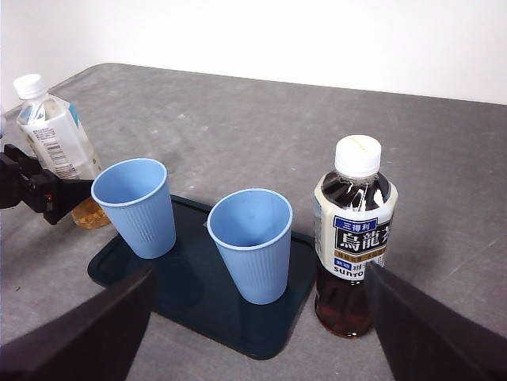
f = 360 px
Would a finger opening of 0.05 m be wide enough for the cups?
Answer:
no
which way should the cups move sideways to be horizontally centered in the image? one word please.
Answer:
right
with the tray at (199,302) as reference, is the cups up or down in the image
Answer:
up
